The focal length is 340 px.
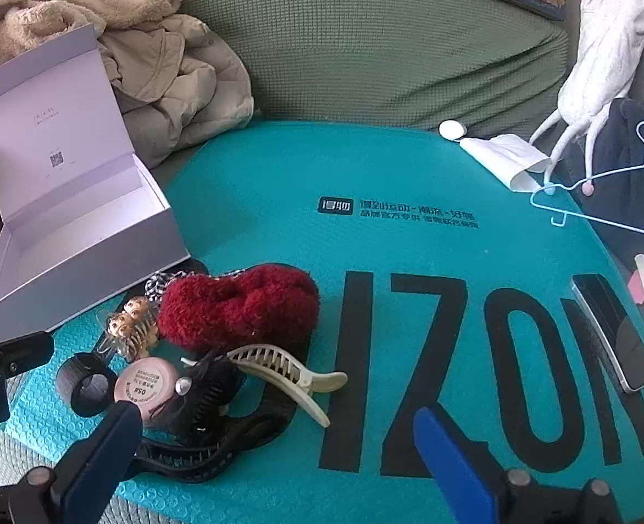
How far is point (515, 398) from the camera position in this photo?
20.6cm

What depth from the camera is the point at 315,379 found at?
0.661 feet

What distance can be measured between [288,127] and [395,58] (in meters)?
0.266

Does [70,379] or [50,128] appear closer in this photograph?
[70,379]

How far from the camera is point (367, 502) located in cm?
15.7

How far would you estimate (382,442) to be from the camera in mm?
187

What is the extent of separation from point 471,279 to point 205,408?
0.255 m

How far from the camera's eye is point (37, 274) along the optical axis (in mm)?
307

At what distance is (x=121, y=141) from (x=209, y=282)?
346 millimetres

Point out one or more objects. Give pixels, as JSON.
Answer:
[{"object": "phone", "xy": [615, 334]}]

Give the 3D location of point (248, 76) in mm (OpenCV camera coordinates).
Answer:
(-139, -397, 624)

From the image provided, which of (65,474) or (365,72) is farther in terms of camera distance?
(365,72)

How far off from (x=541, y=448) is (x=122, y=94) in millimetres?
664

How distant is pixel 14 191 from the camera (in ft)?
1.064

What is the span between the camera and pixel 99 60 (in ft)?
1.256

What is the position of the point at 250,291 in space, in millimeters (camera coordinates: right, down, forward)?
(-45, 19, 212)

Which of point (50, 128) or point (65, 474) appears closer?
point (65, 474)

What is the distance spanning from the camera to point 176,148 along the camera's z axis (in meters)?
0.539
